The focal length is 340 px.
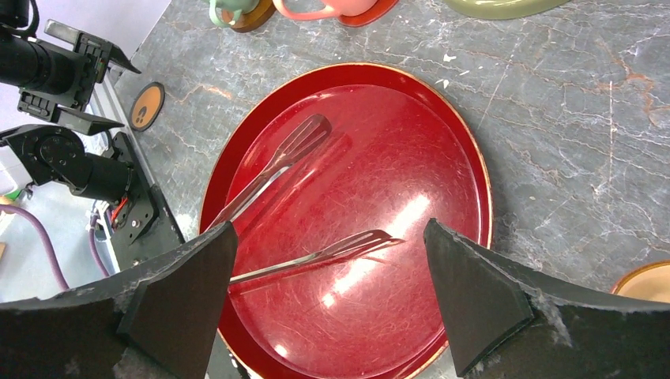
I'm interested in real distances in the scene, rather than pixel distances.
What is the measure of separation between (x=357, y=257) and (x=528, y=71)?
20.6 centimetres

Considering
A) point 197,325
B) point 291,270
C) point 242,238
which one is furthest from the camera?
point 242,238

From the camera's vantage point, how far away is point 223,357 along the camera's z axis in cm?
35.7

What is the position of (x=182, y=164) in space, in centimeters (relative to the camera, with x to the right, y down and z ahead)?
(-20.6, -3.6, 46.7)

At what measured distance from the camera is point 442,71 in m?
0.306

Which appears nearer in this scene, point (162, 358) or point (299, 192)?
point (162, 358)

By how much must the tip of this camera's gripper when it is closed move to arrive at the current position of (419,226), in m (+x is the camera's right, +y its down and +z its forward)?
(0.073, 0.013, 0.132)

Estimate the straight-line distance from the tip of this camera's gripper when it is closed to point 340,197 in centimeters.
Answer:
17.7

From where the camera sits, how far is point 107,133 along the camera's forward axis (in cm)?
58.8

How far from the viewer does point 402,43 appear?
1.092ft

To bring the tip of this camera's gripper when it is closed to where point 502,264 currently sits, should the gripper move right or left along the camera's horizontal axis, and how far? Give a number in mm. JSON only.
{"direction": "right", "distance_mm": 48}

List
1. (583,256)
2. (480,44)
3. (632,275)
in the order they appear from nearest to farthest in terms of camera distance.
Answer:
(632,275), (583,256), (480,44)

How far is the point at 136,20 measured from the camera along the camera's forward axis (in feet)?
2.077

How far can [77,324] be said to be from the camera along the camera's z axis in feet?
0.186

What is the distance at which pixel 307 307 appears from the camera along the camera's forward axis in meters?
0.317

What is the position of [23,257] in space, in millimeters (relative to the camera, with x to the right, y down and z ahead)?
(-596, 128, 651)

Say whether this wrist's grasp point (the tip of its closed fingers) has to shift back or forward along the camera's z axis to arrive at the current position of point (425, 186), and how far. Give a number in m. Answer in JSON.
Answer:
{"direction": "forward", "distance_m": 0.137}

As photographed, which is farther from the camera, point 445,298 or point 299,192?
point 299,192

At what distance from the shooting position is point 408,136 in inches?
12.00

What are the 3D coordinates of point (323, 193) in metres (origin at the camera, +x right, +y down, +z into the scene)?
(-0.010, 0.003, 0.337)

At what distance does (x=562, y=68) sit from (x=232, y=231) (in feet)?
0.881

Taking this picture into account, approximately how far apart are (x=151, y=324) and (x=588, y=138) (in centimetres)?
28.2

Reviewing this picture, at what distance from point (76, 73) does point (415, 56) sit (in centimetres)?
44.7

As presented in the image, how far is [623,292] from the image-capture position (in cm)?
17.2

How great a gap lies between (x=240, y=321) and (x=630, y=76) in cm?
38.9

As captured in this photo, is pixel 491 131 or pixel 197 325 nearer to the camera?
pixel 197 325

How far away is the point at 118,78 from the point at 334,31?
0.474 meters
